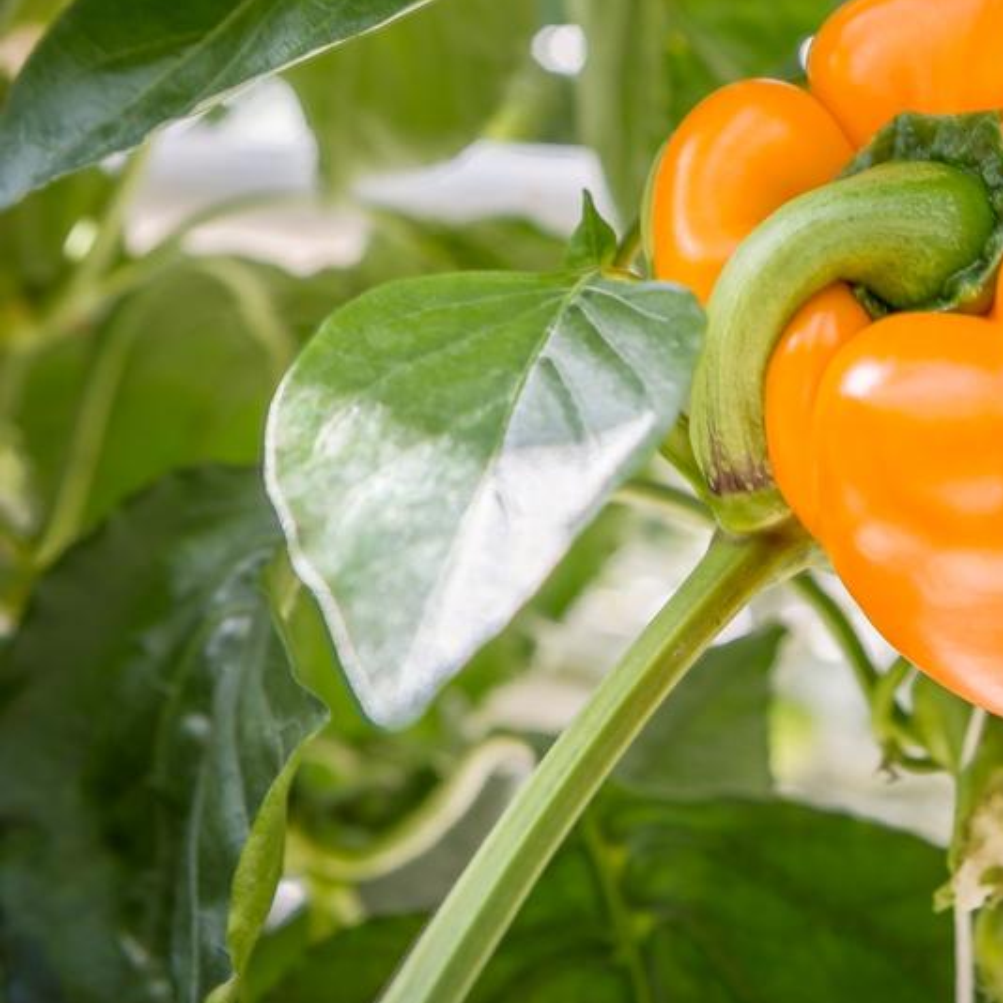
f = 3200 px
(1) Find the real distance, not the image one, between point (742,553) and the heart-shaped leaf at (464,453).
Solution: Around 58 millimetres.
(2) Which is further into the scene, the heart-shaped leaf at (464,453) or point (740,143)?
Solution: Point (740,143).
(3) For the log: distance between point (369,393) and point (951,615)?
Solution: Around 74 millimetres.
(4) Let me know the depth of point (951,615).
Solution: Around 384 millimetres.
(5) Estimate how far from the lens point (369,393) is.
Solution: Around 377 millimetres.
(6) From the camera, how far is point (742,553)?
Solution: Around 409 millimetres.
